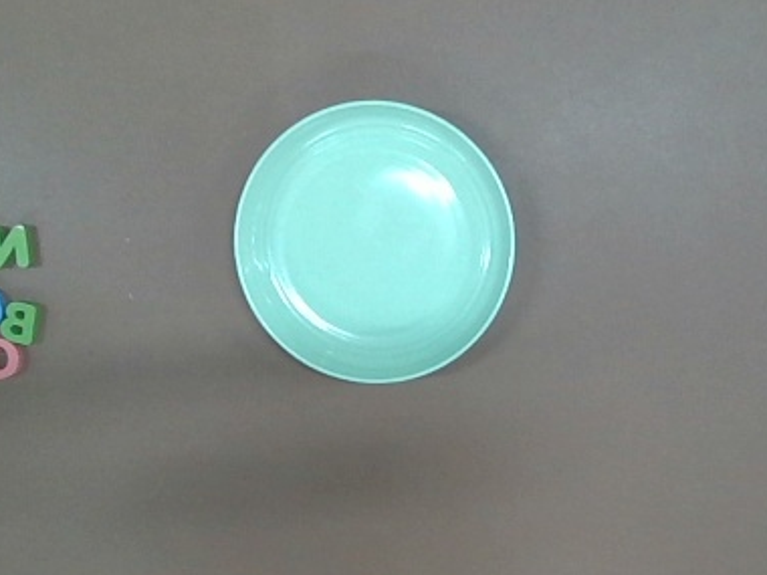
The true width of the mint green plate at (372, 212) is 19.7 centimetres.
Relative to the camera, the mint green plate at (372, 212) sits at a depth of 56.9 centimetres.
